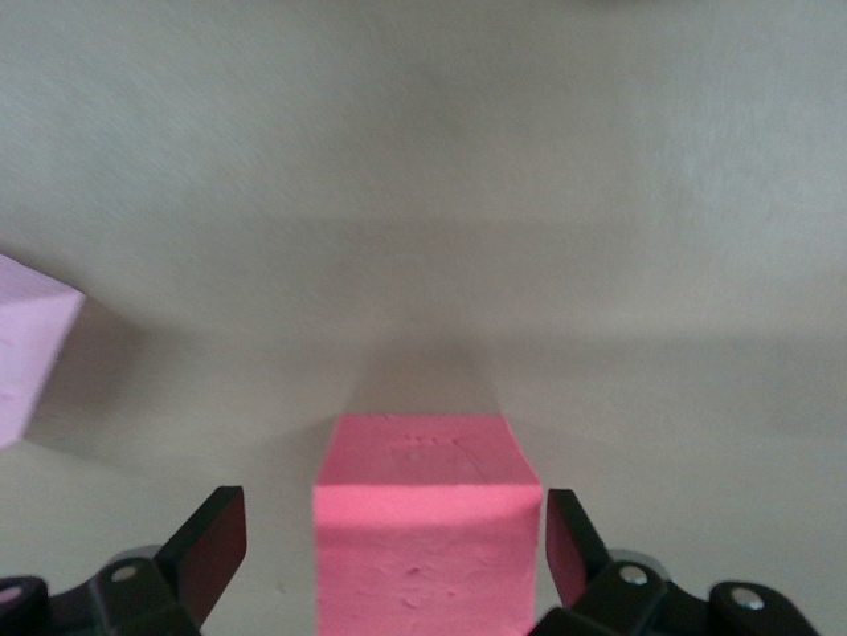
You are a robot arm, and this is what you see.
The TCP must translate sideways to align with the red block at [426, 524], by 0.4 in to the right.
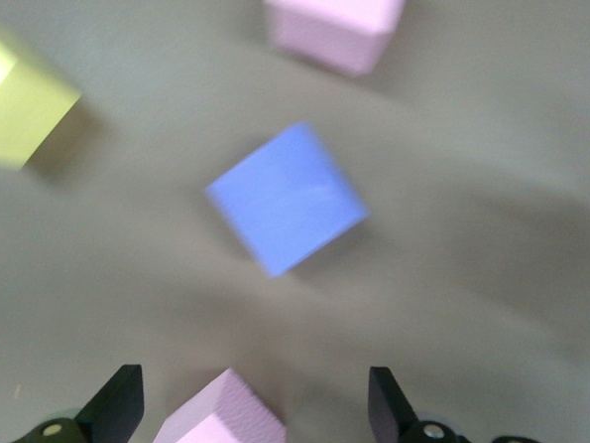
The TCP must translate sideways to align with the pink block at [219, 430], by 0.9 in to the left.
